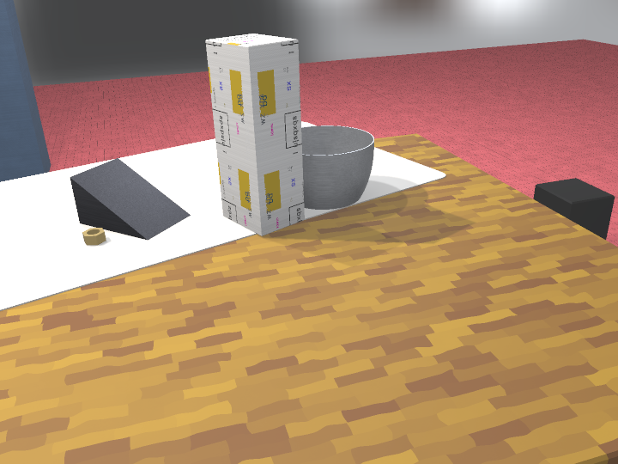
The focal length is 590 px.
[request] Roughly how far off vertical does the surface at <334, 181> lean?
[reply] 9 deg
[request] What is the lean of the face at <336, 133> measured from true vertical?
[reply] 1 deg
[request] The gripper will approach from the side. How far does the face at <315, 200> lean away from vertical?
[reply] 22 deg
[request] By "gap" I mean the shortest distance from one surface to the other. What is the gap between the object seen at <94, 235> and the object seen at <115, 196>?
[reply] 0.5 in
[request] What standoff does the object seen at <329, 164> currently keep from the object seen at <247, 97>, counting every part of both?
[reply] 0.2 in
